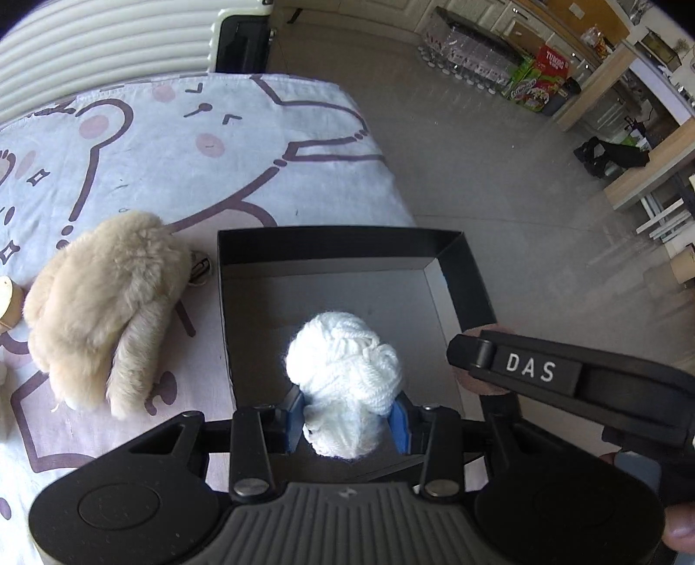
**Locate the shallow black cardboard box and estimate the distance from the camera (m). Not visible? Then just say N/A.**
(452, 261), 0.278m

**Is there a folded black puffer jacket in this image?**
no

